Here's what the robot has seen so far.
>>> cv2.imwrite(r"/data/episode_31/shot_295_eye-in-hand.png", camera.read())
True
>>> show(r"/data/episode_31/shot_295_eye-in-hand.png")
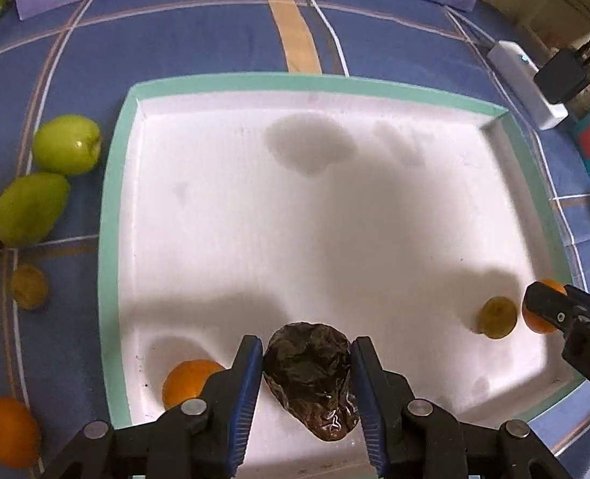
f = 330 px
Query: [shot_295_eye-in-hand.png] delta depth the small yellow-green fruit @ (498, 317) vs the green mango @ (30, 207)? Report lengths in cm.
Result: 3.3 cm
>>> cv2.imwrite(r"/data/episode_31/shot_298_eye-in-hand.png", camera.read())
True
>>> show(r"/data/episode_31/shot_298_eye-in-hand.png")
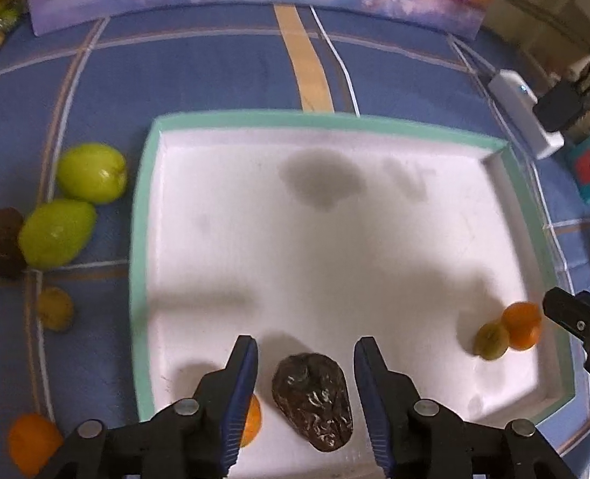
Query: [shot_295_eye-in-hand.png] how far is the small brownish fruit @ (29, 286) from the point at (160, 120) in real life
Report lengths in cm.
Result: 12.7 cm
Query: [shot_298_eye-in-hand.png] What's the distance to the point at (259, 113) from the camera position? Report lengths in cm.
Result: 20.0 cm
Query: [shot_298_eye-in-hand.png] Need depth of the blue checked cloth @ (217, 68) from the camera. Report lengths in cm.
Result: 24.3 cm
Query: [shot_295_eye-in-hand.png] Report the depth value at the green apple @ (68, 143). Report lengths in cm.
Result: 14.7 cm
